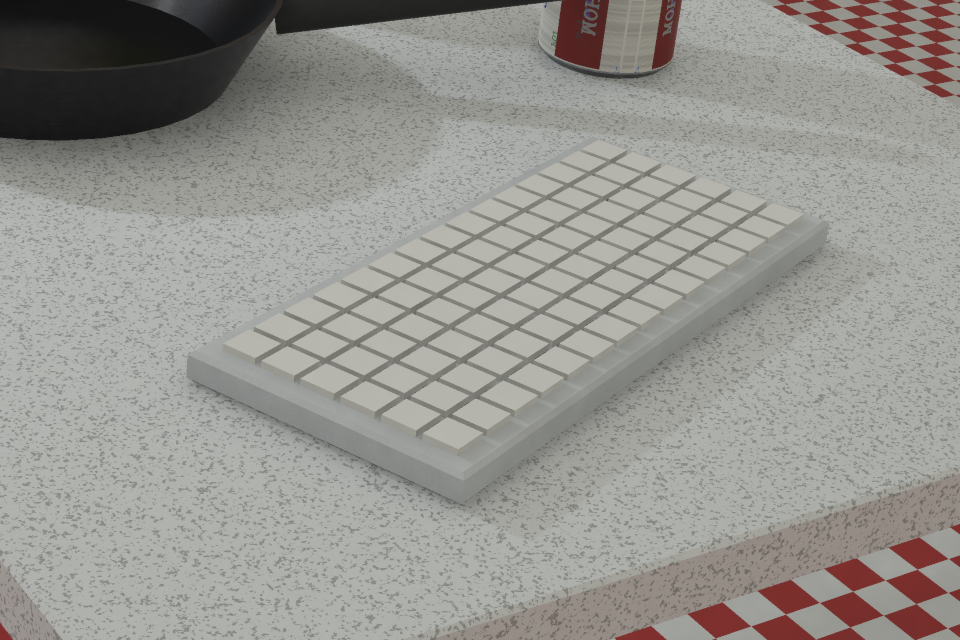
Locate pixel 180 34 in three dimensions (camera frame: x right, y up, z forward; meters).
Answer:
(-0.157, 0.149, 1.186)

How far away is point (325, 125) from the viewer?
111.3 cm

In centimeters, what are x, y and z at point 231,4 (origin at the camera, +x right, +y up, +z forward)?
(-12.9, 16.4, 118.2)

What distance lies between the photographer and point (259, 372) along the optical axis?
0.867 m

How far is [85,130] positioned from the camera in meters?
1.062

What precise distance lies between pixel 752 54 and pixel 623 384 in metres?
0.404

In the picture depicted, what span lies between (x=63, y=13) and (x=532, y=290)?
377mm

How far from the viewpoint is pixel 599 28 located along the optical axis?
3.911 feet

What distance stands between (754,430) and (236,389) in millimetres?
204

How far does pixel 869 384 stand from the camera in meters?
0.940

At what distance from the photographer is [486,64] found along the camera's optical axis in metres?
1.207

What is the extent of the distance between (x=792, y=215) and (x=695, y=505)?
236mm

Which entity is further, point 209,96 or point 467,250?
point 209,96

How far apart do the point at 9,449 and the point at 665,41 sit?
1.667 ft

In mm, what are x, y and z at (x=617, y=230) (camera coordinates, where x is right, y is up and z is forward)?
(61, 40, 1005)

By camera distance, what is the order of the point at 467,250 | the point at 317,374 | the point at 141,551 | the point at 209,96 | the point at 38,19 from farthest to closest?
the point at 38,19
the point at 209,96
the point at 467,250
the point at 317,374
the point at 141,551

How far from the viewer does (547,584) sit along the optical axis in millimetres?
788

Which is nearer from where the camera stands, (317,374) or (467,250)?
(317,374)

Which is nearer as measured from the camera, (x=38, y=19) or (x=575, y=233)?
(x=575, y=233)

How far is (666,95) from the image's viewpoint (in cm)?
119.6

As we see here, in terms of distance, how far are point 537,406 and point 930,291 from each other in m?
0.244

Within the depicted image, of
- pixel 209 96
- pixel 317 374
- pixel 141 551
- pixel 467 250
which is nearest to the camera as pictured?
pixel 141 551

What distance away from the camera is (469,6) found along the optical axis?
1148 millimetres
